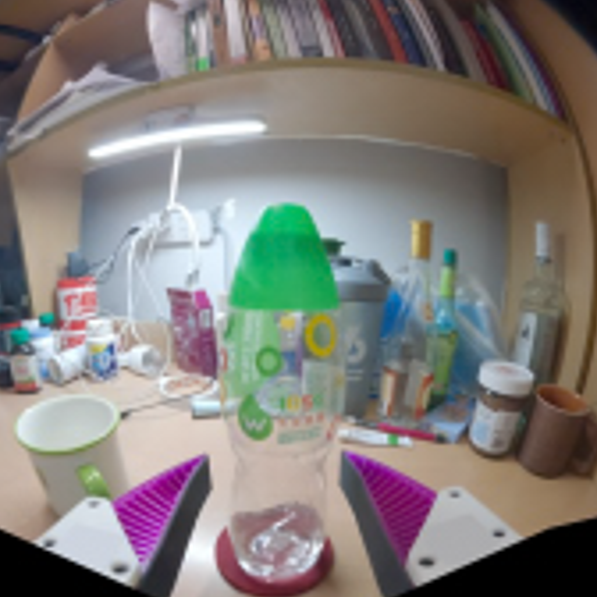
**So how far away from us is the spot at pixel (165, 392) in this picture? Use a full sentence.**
Seen from the camera, the spot at pixel (165, 392) lies at a depth of 438 millimetres.

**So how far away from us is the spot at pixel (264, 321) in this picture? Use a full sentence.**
Seen from the camera, the spot at pixel (264, 321) lies at a depth of 121 millimetres.

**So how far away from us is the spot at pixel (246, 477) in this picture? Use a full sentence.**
Seen from the camera, the spot at pixel (246, 477) lies at a depth of 131 millimetres.

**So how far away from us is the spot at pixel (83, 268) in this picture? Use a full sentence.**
Seen from the camera, the spot at pixel (83, 268) lies at a depth of 563 millimetres.

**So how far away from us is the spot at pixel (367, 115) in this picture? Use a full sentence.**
Seen from the camera, the spot at pixel (367, 115) lies at a depth of 418 millimetres.

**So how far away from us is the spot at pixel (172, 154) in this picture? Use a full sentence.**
Seen from the camera, the spot at pixel (172, 154) lies at a depth of 680 millimetres.

